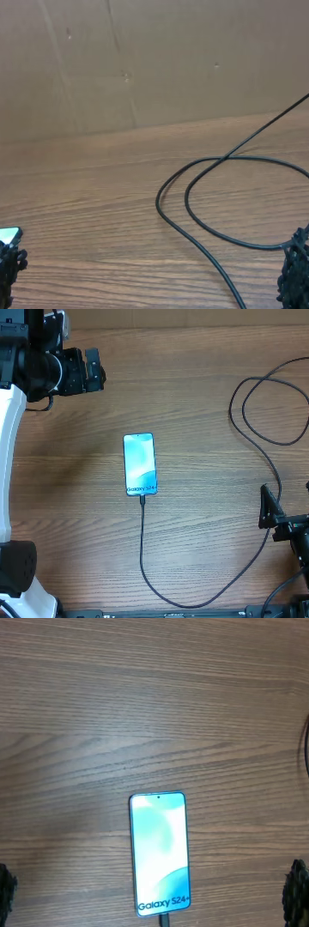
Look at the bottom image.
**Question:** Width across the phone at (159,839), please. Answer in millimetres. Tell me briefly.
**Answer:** The physical width of the phone at (159,839) comes out to 74 mm.

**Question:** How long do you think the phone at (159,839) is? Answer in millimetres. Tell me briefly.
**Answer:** Along its longest axis, the phone at (159,839) measures 156 mm.

